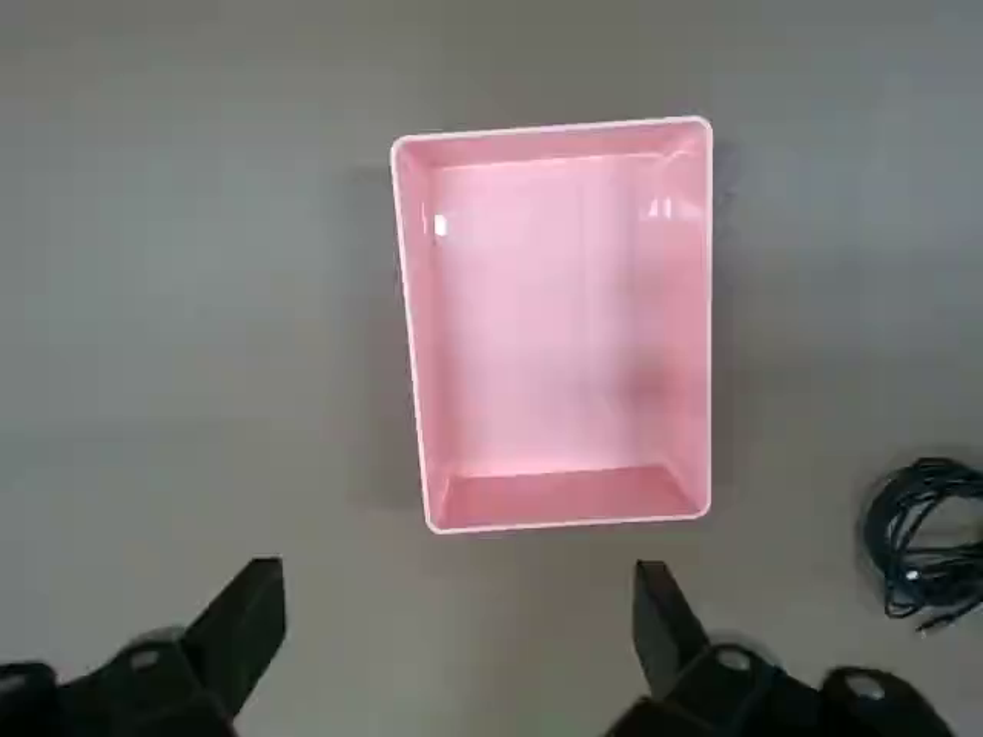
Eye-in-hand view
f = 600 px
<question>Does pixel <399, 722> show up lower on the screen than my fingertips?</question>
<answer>Yes</answer>
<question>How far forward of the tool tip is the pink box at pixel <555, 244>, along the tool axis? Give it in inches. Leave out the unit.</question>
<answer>16.3</answer>
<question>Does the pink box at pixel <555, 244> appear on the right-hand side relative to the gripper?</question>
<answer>Yes</answer>
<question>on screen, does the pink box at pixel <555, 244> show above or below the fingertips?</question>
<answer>Above</answer>
